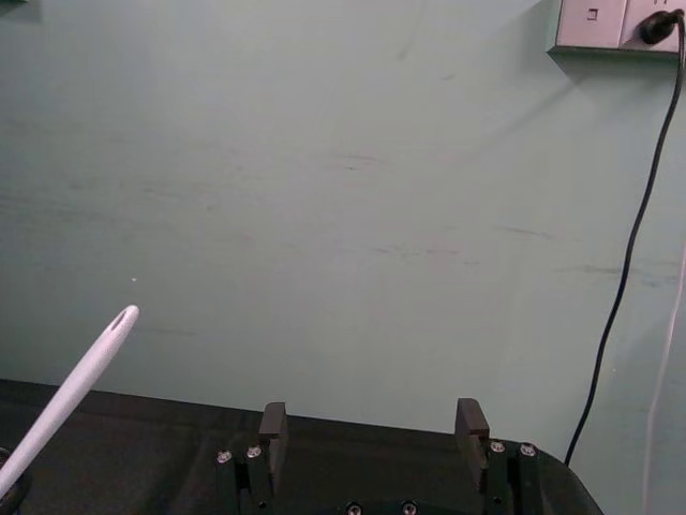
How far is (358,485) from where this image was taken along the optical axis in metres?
0.360

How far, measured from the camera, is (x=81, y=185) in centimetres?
72.6

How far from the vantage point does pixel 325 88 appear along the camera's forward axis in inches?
26.55

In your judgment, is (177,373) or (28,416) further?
(177,373)

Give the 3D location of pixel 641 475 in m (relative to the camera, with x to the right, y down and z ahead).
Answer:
(0.569, 0.414, 0.797)

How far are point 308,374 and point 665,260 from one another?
64.5cm

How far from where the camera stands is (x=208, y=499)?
1.065 ft

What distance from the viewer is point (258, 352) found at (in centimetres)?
77.1

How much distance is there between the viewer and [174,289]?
0.756 m

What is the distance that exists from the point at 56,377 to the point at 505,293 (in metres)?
0.853

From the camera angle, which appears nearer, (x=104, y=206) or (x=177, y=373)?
(x=104, y=206)

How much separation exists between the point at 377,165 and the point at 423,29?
218 millimetres

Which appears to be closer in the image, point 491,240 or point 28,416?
point 28,416

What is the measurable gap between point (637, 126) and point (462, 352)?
463 millimetres

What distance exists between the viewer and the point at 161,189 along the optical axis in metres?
0.721

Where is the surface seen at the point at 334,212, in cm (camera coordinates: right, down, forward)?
(-1.3, -7.6, 71.4)

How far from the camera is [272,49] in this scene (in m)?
0.666

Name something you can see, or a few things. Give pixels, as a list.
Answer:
- hanging cable (636, 226)
